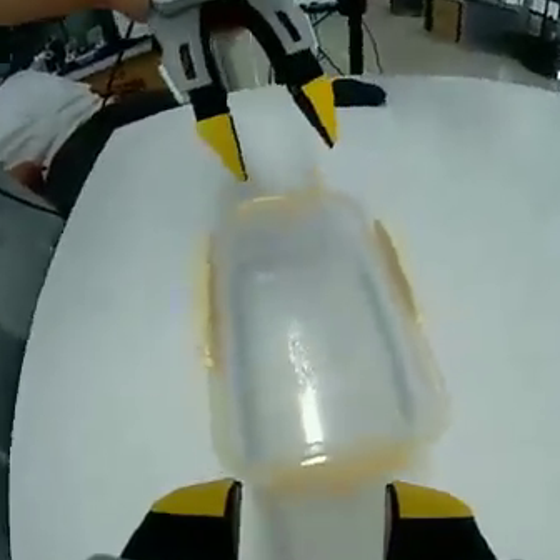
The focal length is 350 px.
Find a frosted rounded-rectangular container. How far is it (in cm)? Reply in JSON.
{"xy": [327, 390], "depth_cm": 23.2}
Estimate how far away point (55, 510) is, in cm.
18.5
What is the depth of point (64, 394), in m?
0.241
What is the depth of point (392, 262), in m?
0.288
